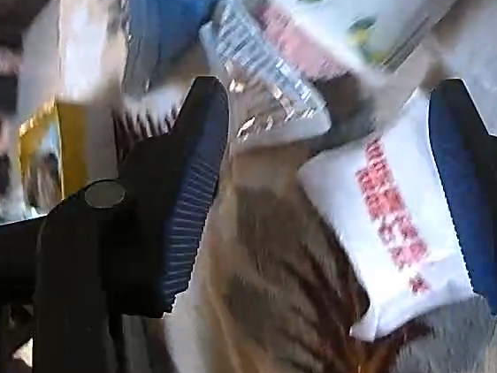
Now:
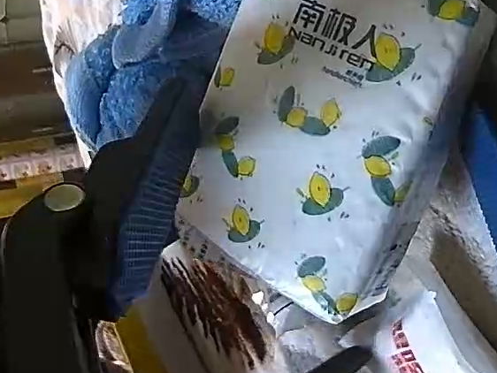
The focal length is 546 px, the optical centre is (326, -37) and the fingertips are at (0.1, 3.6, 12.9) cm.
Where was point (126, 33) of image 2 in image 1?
out of view
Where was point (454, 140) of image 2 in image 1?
out of view
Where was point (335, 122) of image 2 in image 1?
out of view
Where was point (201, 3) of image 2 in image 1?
out of view
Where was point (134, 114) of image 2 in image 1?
out of view
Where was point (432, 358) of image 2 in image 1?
[404, 164]
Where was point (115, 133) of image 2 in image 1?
out of view
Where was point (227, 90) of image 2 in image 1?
out of view
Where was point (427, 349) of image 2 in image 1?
[402, 156]
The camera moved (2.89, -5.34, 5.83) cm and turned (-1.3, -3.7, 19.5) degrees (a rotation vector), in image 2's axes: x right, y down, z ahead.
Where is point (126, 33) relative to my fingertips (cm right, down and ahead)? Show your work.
Same point in image 1: out of view, so can't triangulate
Depth: about 17.4 cm
Right of the camera: about -6.8 cm
Down from the camera: about 2.4 cm
Offset = (right, down, depth) - fingertips = (-6.8, 2.4, 17.4) - (0.1, 3.6, 12.9) = (-6.9, -1.2, 4.5) cm
Would closing now pinch that exact spot? no
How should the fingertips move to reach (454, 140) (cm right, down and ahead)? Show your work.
Same point in image 1: out of view, so can't triangulate
Depth: about 11.5 cm
Right of the camera: about 2.8 cm
Down from the camera: about 4.0 cm
Offset = (right, down, depth) - fingertips = (2.8, 4.0, 11.5) - (0.1, 3.6, 12.9) = (2.7, 0.4, -1.4) cm
Would closing now pinch that exact spot? maybe
